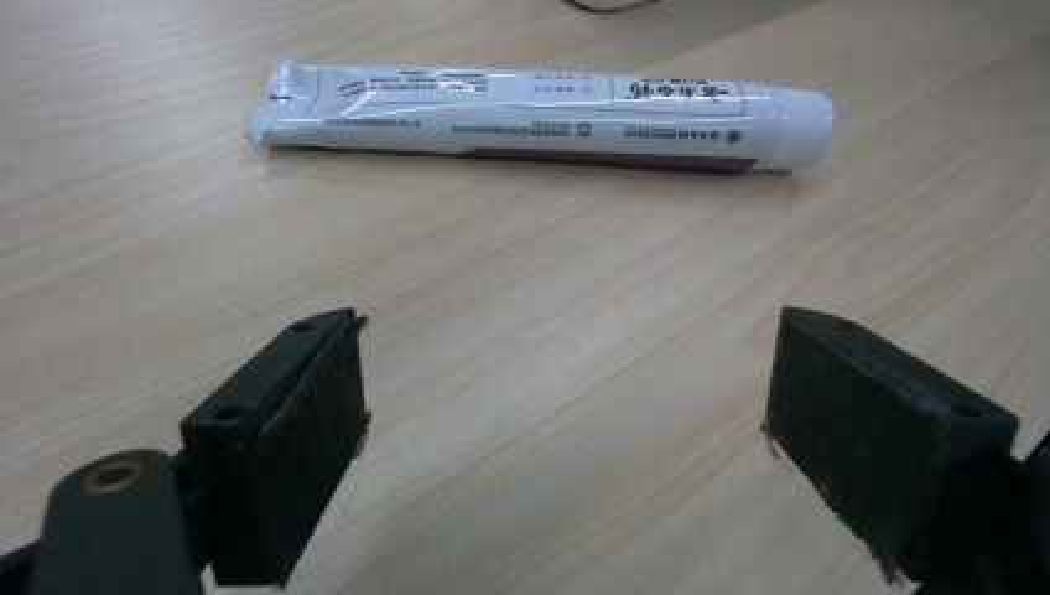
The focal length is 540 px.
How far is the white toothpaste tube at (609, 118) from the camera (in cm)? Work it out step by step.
Physical size ~ 20.0 cm
Endpoints: (259, 102), (831, 129)
Size in pixels = sqrt((831 - 259)**2 + (129 - 102)**2) = 573 px
Depth = focal length * physical size / size in pixels = 540 * 20.0 / 573 = 18.8 cm
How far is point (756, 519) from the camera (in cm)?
13.0
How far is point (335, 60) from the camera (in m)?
0.216
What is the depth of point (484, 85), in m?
0.185
